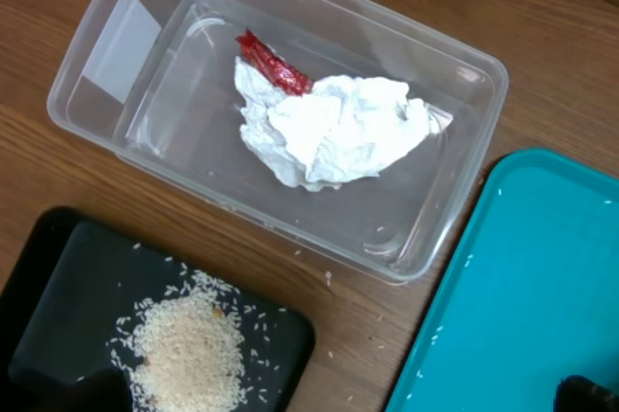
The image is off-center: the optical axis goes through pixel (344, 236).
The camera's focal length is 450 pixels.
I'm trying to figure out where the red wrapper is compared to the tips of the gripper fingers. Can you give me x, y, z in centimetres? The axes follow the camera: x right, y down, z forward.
-6.5, -19.0, 30.2
